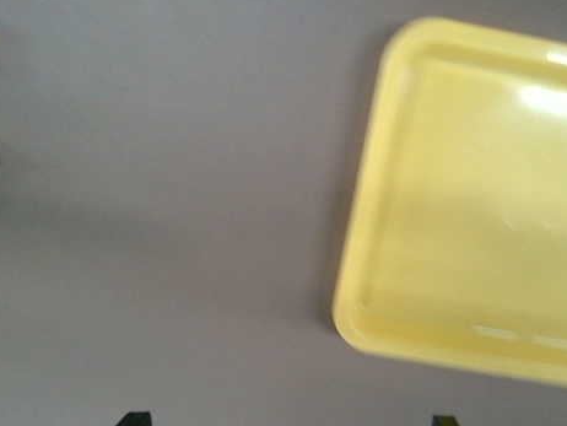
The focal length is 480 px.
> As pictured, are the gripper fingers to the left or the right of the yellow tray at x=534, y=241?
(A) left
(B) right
(A) left
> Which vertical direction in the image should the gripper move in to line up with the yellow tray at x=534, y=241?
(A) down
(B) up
(B) up
